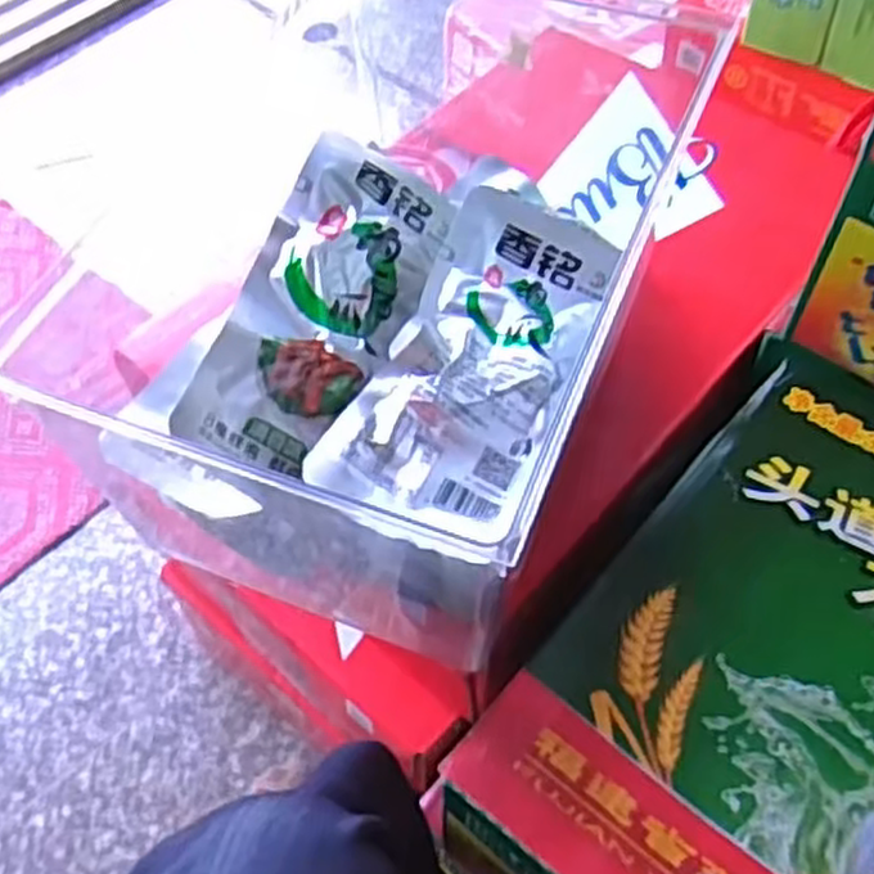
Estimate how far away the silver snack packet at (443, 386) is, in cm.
40.1
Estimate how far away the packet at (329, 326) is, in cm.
39.8
